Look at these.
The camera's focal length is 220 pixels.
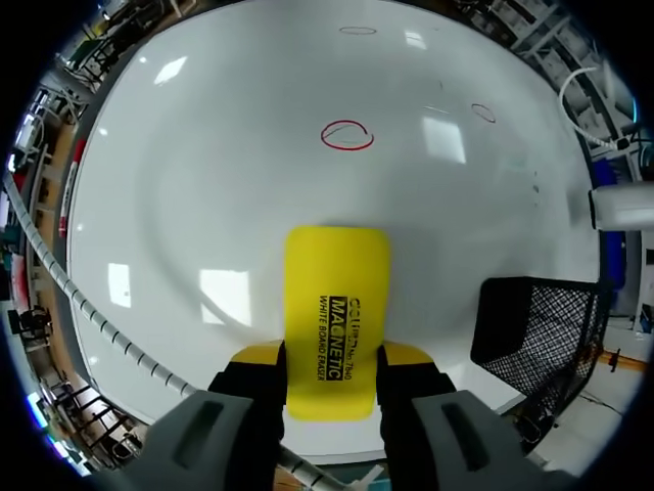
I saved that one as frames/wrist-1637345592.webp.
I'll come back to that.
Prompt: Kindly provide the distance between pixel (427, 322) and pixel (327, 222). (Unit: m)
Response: The distance is about 0.095 metres.

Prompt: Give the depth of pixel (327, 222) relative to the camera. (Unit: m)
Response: It's roughly 0.130 metres from the lens.

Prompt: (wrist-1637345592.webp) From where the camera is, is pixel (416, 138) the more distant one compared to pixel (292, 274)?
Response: yes

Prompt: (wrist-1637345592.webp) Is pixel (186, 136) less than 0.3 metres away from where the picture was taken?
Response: yes

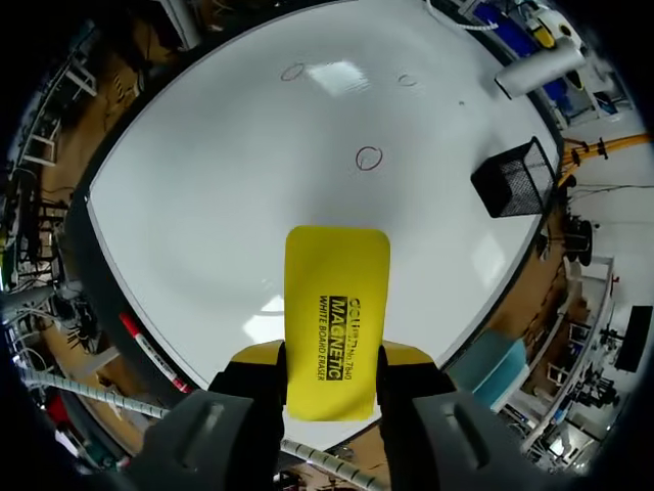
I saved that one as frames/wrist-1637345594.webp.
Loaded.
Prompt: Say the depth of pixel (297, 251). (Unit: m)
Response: 0.092 metres, roughly.

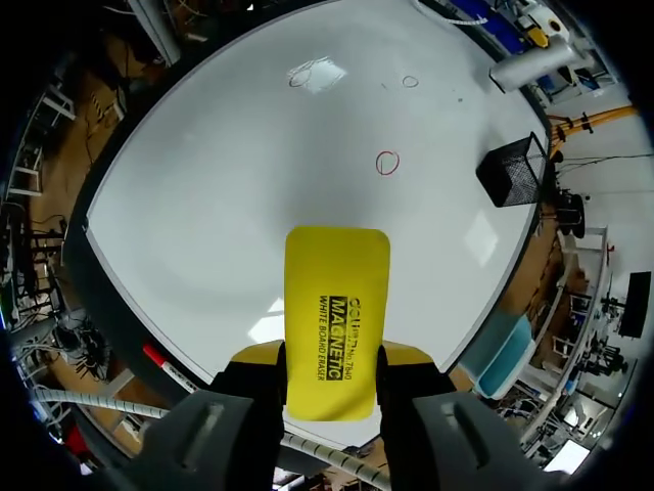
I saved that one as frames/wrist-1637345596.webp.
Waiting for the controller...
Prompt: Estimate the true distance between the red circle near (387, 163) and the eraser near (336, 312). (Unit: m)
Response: About 0.199 metres apart.

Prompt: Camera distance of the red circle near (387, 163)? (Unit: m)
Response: Its depth is about 0.229 metres.

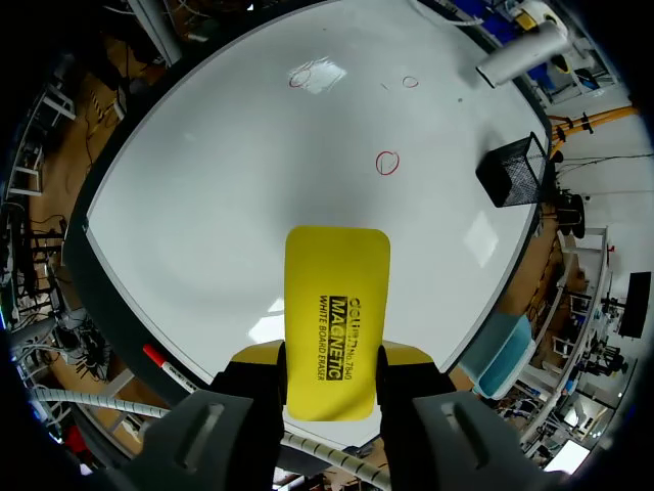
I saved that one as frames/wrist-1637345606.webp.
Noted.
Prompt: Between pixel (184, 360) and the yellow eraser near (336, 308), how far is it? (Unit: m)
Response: Approximately 0.253 metres.

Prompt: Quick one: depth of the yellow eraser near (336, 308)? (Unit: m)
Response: Roughly 0.089 metres from the viewpoint.

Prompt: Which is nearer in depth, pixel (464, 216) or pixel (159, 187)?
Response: Pretty sure it's pixel (159, 187).

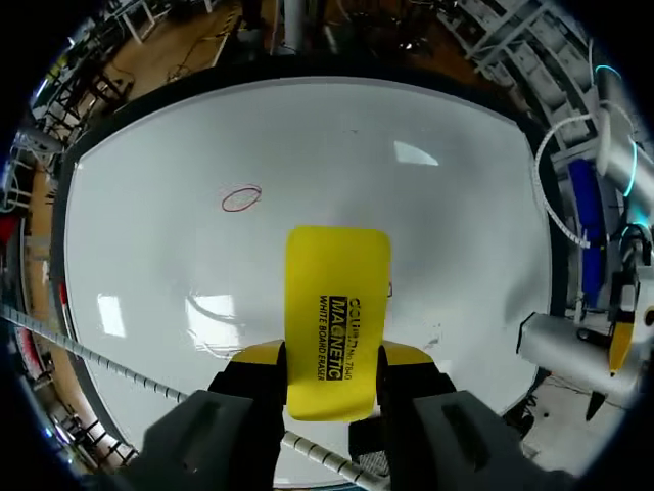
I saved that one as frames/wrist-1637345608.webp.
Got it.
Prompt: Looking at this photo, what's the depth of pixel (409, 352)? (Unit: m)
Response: Roughly 0.084 metres.

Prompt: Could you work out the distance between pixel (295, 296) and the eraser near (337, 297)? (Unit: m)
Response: Roughly 0.018 metres.

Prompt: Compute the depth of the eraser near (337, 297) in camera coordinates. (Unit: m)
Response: It's about 0.089 metres away.

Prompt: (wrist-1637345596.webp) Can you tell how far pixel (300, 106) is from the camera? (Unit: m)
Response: 0.211 metres or so.

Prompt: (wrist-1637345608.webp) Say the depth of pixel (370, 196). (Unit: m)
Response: Roughly 0.205 metres.

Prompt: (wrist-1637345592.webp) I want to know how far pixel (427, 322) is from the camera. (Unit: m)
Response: Somewhere near 0.132 metres.

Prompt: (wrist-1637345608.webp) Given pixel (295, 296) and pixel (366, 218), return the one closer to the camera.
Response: Pixel (295, 296) is nearer.

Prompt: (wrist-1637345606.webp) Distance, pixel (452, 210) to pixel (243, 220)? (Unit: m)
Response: Estimated: 0.251 metres.

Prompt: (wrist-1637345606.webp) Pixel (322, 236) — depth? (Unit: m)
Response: It's about 0.091 metres away.

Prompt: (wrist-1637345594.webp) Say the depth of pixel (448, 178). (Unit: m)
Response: About 0.233 metres from the camera.

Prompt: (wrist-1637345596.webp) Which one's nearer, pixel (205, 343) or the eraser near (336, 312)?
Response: That's the eraser near (336, 312).

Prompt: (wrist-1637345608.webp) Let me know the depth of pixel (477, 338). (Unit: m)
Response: The camera is 0.218 metres from pixel (477, 338).

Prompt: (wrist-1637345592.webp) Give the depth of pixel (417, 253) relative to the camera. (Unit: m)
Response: The depth is 0.132 metres.

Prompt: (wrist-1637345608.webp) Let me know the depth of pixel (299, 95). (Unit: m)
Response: Around 0.200 metres.

